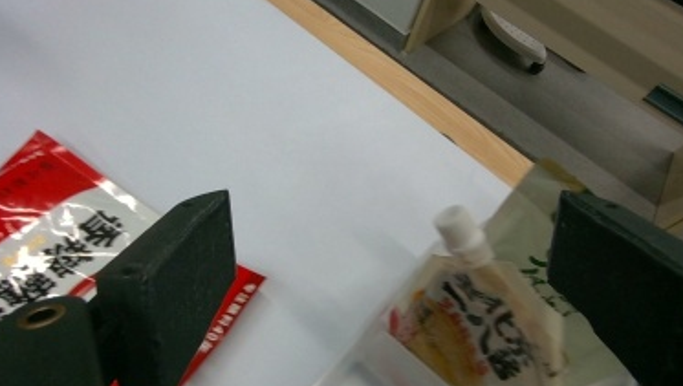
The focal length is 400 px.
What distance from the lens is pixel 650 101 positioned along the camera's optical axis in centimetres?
115.1

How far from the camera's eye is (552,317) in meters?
0.167

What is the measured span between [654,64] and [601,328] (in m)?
1.384

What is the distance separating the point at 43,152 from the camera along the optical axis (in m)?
0.316

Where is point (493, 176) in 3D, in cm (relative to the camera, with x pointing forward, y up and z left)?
(43.9, 1.9, -17.1)

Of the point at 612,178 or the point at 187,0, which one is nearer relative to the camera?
the point at 187,0

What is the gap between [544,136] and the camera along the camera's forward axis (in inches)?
59.25

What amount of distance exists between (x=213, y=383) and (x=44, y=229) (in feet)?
0.525

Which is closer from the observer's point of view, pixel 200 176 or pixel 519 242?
pixel 519 242

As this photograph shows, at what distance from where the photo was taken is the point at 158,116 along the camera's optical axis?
38.3cm

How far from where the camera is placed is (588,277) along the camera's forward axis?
0.082m

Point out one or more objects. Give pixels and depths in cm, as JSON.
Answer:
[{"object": "silvery green-printed pouch", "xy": [522, 231], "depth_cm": 26.5}, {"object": "spouted pouch", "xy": [469, 319], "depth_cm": 22.0}]

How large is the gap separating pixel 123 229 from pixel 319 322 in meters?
0.165

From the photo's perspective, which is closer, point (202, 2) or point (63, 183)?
point (63, 183)

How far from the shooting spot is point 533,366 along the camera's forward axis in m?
0.184

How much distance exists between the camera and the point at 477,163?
0.444 m

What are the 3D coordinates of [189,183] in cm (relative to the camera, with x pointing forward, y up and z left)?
(34.8, 0.8, 13.1)

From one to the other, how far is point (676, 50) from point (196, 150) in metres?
1.302
